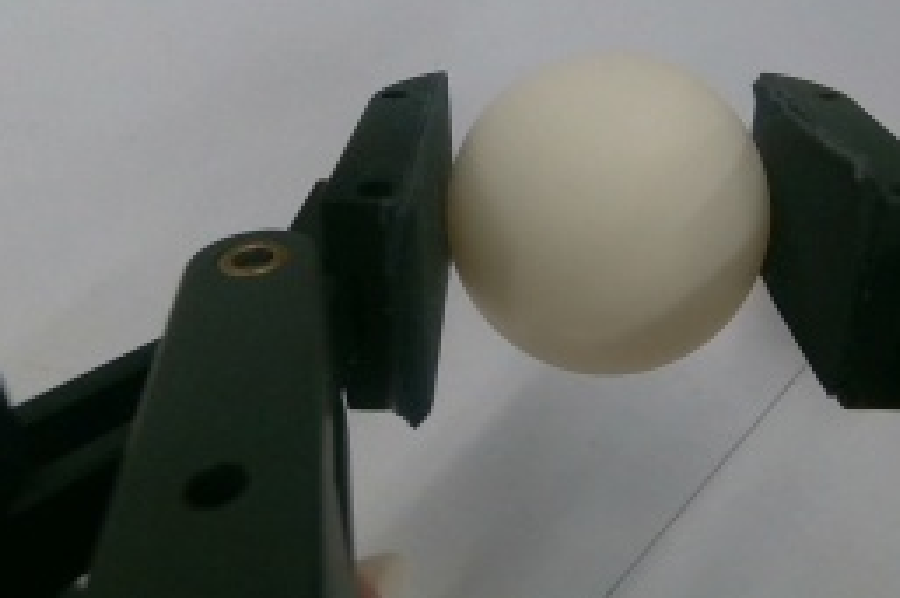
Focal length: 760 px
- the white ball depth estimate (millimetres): 93
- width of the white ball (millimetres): 44
